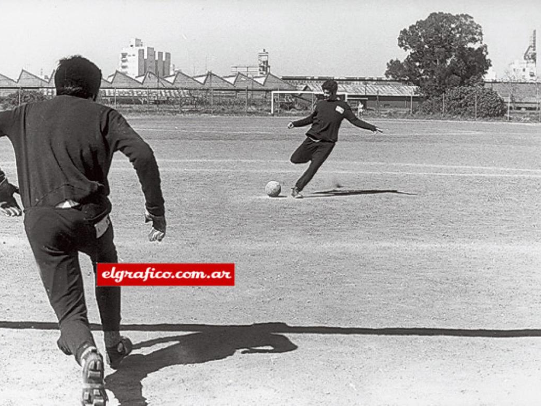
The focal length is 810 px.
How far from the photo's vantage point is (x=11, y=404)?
4187mm

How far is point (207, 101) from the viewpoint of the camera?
58633mm

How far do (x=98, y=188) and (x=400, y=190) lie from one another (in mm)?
10496

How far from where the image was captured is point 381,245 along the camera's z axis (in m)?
9.15

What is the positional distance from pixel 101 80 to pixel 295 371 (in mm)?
2004

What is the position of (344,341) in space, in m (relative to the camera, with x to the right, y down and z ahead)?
(0.49, 0.93, 5.41)

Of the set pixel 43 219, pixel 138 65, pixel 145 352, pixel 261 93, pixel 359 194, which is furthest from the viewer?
pixel 261 93

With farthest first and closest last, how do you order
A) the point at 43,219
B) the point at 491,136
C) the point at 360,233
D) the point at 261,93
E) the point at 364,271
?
the point at 261,93, the point at 491,136, the point at 360,233, the point at 364,271, the point at 43,219

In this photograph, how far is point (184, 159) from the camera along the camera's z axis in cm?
1930

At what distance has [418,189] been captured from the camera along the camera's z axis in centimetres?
1429

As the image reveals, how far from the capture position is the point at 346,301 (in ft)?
21.6

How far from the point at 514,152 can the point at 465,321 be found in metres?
18.6

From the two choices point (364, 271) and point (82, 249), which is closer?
point (82, 249)

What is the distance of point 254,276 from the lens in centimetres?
747

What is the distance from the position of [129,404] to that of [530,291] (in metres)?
4.12

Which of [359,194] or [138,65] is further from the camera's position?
[138,65]

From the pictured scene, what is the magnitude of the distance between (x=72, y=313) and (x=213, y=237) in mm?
5413

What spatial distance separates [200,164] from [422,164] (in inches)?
212

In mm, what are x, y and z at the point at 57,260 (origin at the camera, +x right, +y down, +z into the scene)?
(-1078, 292, 4114)

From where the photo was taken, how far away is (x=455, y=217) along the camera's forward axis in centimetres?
1127

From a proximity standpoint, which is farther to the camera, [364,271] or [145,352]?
[364,271]

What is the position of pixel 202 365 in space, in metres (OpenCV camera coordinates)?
(-0.41, 0.98, 4.89)

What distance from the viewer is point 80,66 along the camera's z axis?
422 centimetres
